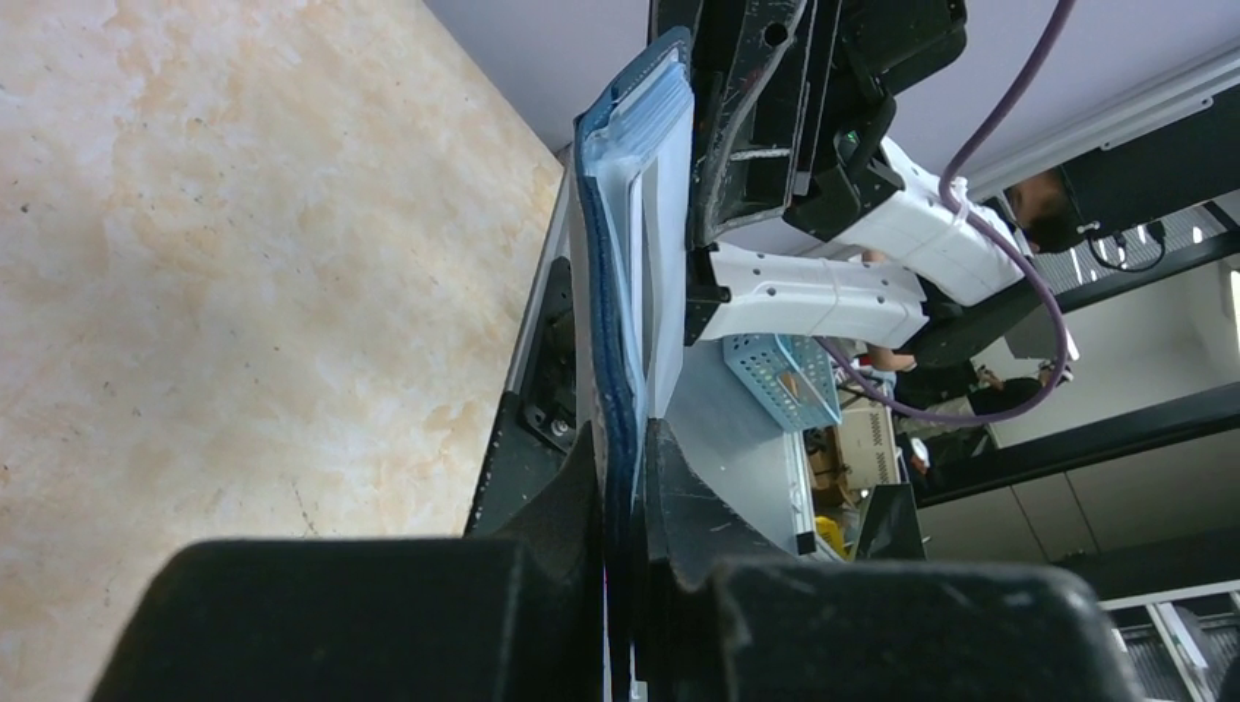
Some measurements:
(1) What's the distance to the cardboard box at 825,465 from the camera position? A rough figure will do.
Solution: 314 centimetres or so.
